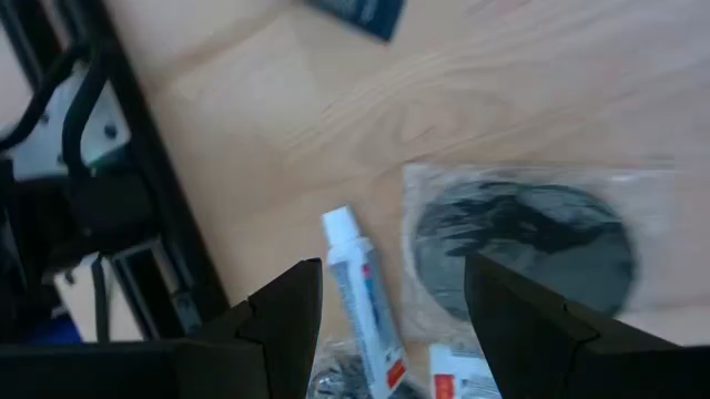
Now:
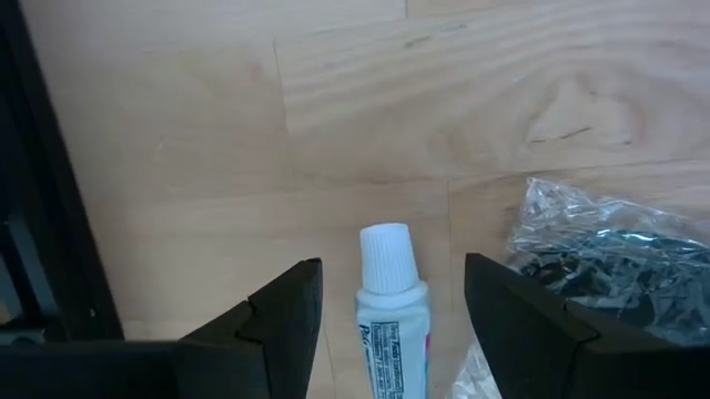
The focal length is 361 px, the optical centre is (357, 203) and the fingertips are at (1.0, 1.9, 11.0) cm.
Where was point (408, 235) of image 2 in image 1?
[349, 212]
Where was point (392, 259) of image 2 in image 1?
[340, 226]
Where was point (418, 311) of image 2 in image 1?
[356, 251]
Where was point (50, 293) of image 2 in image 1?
[188, 273]
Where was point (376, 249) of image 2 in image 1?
[331, 223]
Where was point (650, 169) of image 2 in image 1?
[476, 141]
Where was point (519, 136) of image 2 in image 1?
[395, 142]
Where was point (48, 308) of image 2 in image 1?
[188, 281]
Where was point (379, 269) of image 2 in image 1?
[333, 232]
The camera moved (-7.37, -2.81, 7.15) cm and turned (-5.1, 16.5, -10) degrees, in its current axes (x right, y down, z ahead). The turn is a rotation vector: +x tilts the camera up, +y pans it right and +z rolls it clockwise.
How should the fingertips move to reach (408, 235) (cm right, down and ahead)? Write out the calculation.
In image 1: (349, 212)
Lens distortion: small
With the camera's turn undone = (349, 212) rotated by (5.1, -16.5, 10) degrees = (243, 168)
Disparity in x = 243 - 408 = -165 px
Pixels from centre = 243 - 357 = -114 px
Depth = (focal length × move right - pixels from centre × move ahead) / disparity = (361 × (-7.37) - (-114) × 7.15) / (-165) = (-2660.57 - (-815.1)) / (-165) = -1845.47 / (-165) = 11.2 cm
Right of the camera = (x - centre x) × depth / focal length = (408 - 357) × 11.2 / 361 = 1.6 cm
Down from the camera = (y - centre y) × depth / focal length = (235 - 203) × 11.2 / 361 = 1.0 cm
Offset = (right, down, depth) - fingertips = (1.6, 1.0, 11.2) - (1.0, 1.9, 11.0) = (0.6, -0.9, 0.2) cm
Between the fingers? maybe
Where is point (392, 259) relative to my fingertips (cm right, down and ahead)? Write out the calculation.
In image 1: (340, 226)
Lens distortion: small
With the camera's turn undone = (340, 226) rotated by (5.1, -16.5, 10) degrees = (231, 181)
Disparity in x = 231 - 392 = -161 px
Pixels from centre = 231 - 357 = -126 px
Depth = (focal length × move right - pixels from centre × move ahead) / disparity = (361 × (-7.37) - (-126) × 7.15) / (-161) = (-2660.57 - (-900.9)) / (-161) = -1759.67 / (-161) = 10.9 cm
Right of the camera = (x - centre x) × depth / focal length = (392 - 357) × 10.9 / 361 = 1.1 cm
Down from the camera = (y - centre y) × depth / focal length = (259 - 203) × 10.9 / 361 = 1.7 cm
Offset = (right, down, depth) - fingertips = (1.1, 1.7, 10.9) - (1.0, 1.9, 11.0) = (0.1, -0.2, -0.1) cm
Between the fingers? yes
